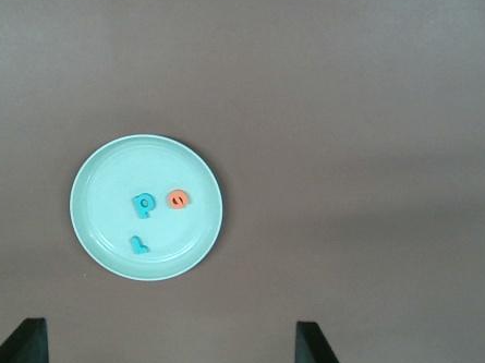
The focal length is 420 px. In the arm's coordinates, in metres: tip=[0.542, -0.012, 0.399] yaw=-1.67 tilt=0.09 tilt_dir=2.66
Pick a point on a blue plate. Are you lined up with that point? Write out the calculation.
Blue plate: pixel (146, 200)
Spot straight below the gripper: (202, 164)
Offset right in the picture ≈ -0.075 m
Offset up in the picture ≈ -0.051 m
Picture right, in the arm's axes = (cos(yaw), sin(yaw)) = (cos(-1.67), sin(-1.67)) = (-0.099, -0.995)
Picture up, in the arm's axes = (-sin(yaw), cos(yaw)) = (0.995, -0.099)
Move = offset right × picture right + offset up × picture up = -0.075 × (-0.099, -0.995) + (-0.051) × (0.995, -0.099) = (-0.043, 0.080) m
Goal = tip + move = (0.542, -0.012) + (-0.043, 0.080) = (0.499, 0.068) m
Length of the move = √((-0.043)² + 0.080²) = 0.091 m
Lined up (within 0.02 m)? 0.091 ≥ 0.02, so no
